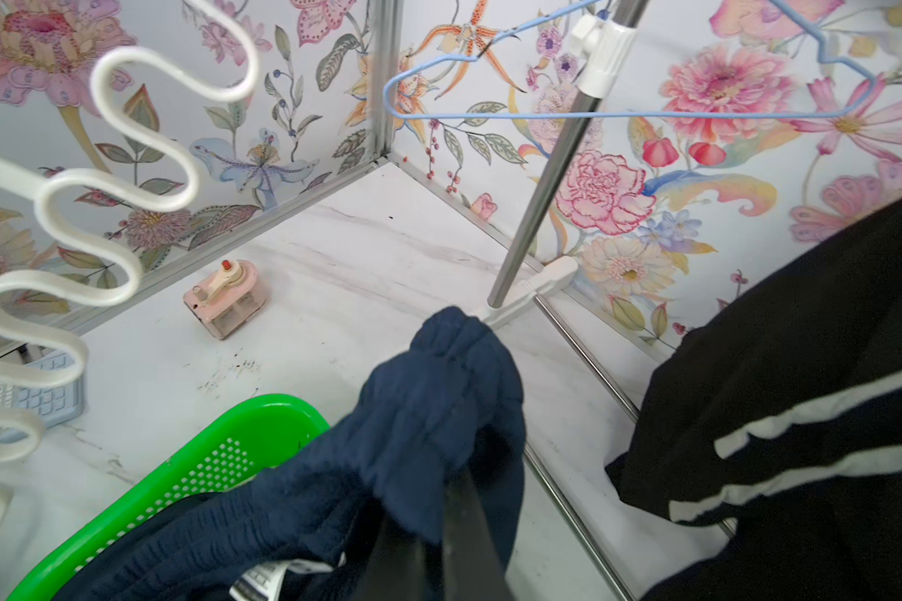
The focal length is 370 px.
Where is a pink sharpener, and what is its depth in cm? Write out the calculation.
Pixel: (229, 296)
Edges: (211, 275), (248, 318)
Size in pixels = sqrt((248 - 211)^2 + (318 - 275)^2) = 57 px
Real size ≈ 7.3 cm
Distance = focal length * real size / size in pixels = 370 * 7.3 / 57 = 47.4 cm
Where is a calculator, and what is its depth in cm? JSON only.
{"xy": [54, 403], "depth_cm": 41.2}
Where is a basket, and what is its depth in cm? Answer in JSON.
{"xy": [262, 431], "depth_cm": 38.2}
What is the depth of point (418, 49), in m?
0.669
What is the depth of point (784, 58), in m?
0.382
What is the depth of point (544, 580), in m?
0.398
